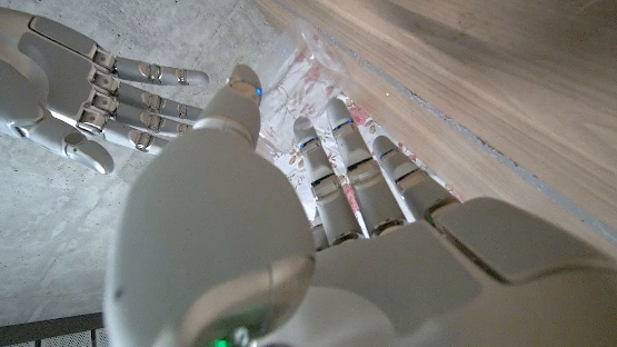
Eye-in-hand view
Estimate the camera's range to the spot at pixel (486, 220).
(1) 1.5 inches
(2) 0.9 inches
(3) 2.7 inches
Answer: 3
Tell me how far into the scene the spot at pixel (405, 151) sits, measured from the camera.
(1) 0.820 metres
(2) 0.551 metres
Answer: 2
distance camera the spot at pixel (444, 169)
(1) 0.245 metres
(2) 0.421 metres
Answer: 2
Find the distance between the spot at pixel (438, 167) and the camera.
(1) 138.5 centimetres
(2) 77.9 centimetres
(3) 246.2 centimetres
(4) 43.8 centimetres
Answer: 4
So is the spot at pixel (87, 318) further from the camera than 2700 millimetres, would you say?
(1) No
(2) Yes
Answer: 1
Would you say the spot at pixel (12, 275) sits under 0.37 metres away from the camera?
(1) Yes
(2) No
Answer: 2
